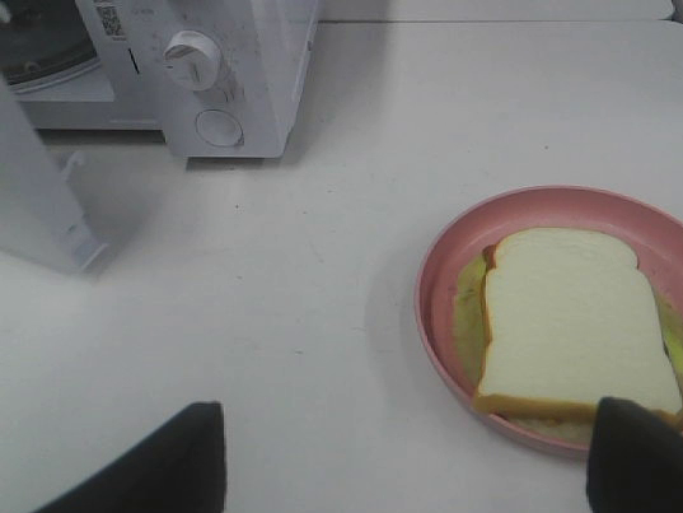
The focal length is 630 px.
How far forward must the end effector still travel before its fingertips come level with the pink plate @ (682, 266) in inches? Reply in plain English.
The remaining forward travel before the fingers are even with the pink plate @ (682, 266) is 12.0 in.
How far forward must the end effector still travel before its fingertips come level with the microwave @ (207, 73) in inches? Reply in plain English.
The remaining forward travel before the fingers are even with the microwave @ (207, 73) is 14.4 in.
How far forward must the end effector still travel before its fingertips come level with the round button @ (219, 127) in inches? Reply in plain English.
The remaining forward travel before the fingers are even with the round button @ (219, 127) is 16.2 in.
